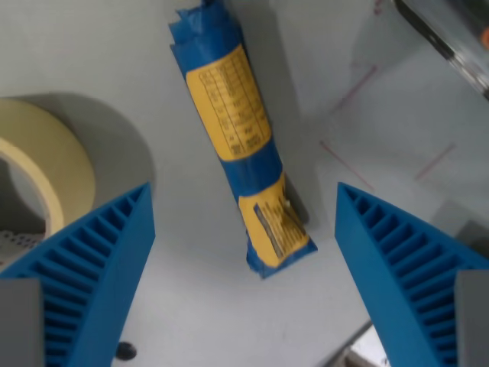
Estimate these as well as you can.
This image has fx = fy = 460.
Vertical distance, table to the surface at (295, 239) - 1 inch
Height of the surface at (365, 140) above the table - 0 inches
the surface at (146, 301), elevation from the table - 0 inches
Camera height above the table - 10 inches
